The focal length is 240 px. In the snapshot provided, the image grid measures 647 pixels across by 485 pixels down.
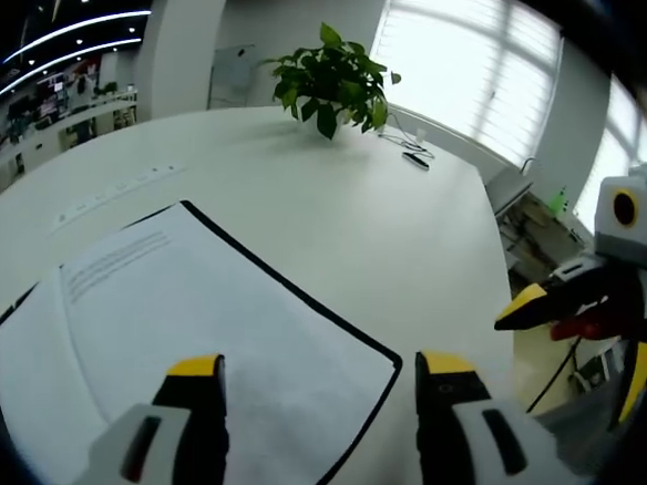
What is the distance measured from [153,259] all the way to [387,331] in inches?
9.07

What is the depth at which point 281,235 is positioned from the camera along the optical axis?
10.55 inches

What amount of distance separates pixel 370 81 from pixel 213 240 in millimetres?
644

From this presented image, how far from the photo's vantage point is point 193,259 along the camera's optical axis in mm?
196

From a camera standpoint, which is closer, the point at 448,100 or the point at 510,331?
the point at 510,331

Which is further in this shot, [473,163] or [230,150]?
[473,163]

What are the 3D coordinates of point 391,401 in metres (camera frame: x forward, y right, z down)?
(0.142, 0.052, 0.120)

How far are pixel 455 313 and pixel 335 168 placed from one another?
371 millimetres

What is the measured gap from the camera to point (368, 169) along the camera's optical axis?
53.1 cm

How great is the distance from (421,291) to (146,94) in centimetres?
290.7

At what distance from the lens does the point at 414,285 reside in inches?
9.90

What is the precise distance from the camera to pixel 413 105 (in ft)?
5.901

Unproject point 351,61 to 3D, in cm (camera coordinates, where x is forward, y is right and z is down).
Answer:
(52.1, 8.3, -52.2)

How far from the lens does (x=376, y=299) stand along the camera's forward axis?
0.730 feet

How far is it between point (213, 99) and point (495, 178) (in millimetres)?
3544

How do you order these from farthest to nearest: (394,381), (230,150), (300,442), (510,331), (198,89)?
(198,89)
(230,150)
(510,331)
(394,381)
(300,442)

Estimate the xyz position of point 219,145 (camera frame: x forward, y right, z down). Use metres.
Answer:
(0.476, -0.241, -0.229)

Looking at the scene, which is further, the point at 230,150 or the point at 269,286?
the point at 230,150

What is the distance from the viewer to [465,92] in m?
1.468

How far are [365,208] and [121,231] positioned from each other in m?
0.346

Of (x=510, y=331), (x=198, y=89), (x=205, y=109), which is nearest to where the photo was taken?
(x=510, y=331)

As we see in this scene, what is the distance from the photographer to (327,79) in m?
0.536

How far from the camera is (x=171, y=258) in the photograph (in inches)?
7.44
